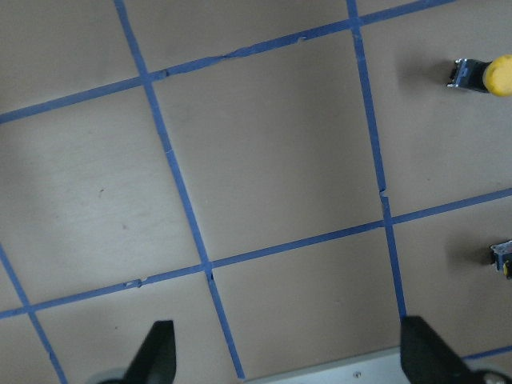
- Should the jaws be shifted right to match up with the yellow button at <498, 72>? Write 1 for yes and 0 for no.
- 1
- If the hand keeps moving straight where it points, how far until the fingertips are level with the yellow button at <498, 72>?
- around 0.198 m
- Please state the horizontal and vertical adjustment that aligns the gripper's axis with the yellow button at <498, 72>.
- right 0.213 m, then up 0.153 m
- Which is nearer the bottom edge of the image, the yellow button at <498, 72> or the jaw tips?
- the jaw tips
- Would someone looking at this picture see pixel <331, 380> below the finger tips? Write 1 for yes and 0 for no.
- 1
